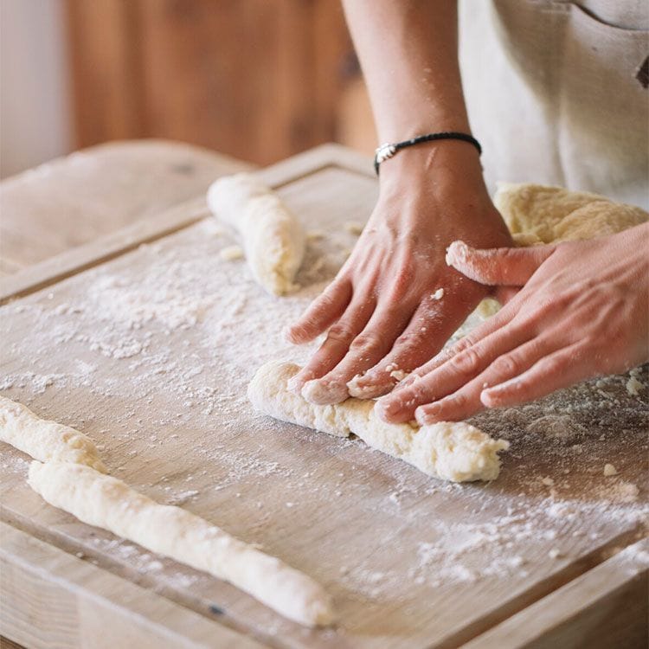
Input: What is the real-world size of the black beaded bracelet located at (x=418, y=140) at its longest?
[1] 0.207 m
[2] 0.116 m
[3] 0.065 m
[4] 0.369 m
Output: 3
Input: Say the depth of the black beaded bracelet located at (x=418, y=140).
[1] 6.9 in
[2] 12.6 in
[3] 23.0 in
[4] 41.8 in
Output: 4
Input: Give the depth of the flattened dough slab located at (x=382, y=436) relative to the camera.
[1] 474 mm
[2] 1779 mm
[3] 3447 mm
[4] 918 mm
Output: 4
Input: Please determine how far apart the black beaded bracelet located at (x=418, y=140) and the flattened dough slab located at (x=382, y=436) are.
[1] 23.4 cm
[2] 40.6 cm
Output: 1
